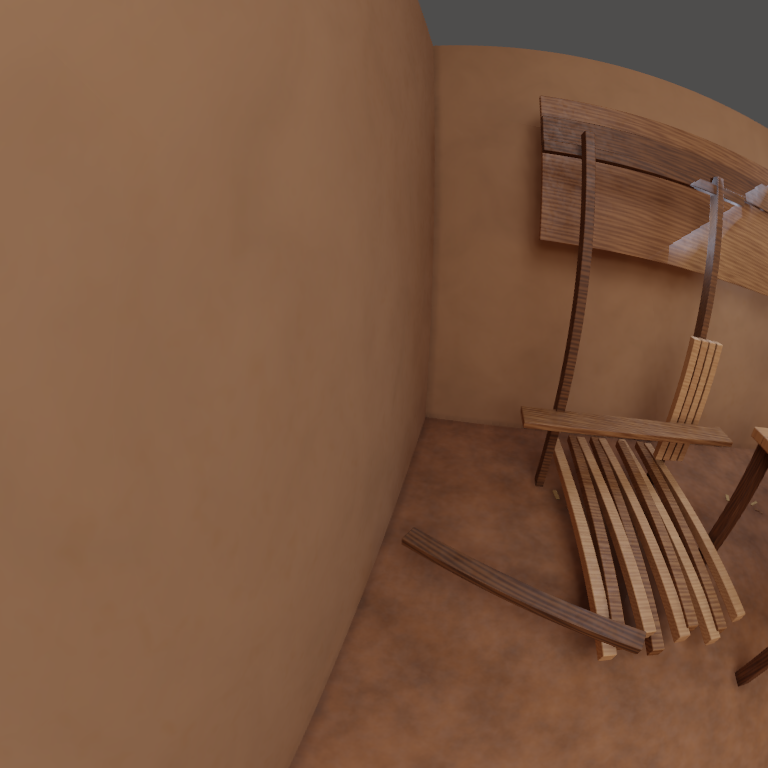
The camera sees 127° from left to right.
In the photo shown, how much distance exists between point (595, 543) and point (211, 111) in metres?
1.84

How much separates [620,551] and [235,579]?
1.53m

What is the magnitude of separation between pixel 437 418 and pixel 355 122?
2244 mm

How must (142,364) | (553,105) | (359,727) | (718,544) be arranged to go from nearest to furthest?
(142,364)
(359,727)
(718,544)
(553,105)

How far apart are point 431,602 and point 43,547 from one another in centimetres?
141.2

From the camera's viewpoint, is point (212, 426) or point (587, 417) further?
point (587, 417)

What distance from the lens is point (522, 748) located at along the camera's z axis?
0.61 m

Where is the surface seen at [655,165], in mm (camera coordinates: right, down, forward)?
(1366, -1100, 1120)

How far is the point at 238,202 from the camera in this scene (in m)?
0.37

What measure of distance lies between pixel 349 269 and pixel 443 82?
6.532 ft

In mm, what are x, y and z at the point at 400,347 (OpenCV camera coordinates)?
(70, -154, 1459)

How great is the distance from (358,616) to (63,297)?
4.667 ft

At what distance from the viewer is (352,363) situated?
888 millimetres

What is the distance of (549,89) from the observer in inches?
59.03

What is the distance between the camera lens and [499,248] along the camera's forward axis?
6.750 feet

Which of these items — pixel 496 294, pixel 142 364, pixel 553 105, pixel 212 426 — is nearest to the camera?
pixel 142 364

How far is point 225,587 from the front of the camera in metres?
0.42

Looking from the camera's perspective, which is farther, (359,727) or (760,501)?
(760,501)

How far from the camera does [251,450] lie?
19.02 inches

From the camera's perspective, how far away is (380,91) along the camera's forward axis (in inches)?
31.07

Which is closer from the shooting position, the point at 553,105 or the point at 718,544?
the point at 718,544

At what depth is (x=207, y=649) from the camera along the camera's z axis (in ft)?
1.18

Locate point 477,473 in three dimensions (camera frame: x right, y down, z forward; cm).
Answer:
(57.6, 55.2, 204.3)
